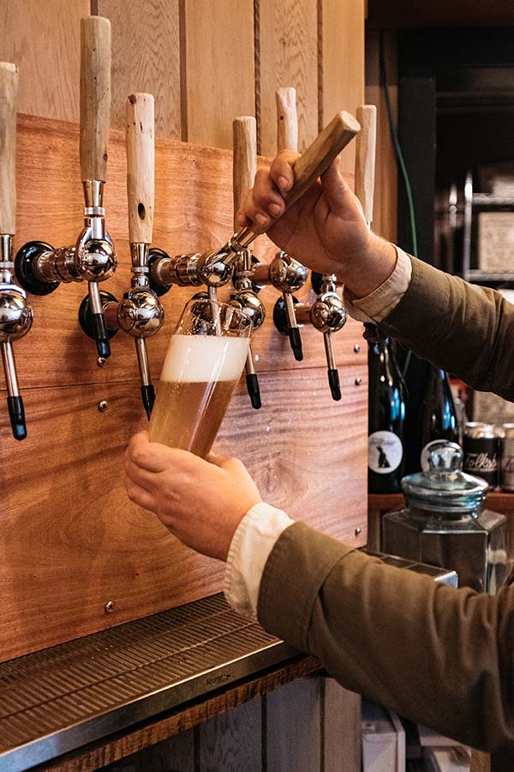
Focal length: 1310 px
**From this vantage point, how far off is the white shirt cuff near (252,555)? Give it in metres.**
1.1 metres.

**Report the depth difference of the bottle with white label near (385,420) with respect to the beer tap tower near (92,173). Give it in metres.**
1.0 metres.

**Let me check the distance from the white shirt cuff near (252,555) to the tap lever near (95,97). Give it in metres.**
0.5 metres.

**Which is nearer to the camera, would you say: the beer glass near (200,374) or the glass jar?**
The beer glass.

**Say the depth of the tap lever near (95,97). Give it in metres.**
1.3 metres.

**Estimate the camera's range to the point at (203,596). Give it in metres.**
1.6 metres.

**How far from the camera would you say the point at (287,588) is? Give it in metres.**
1.1 metres.

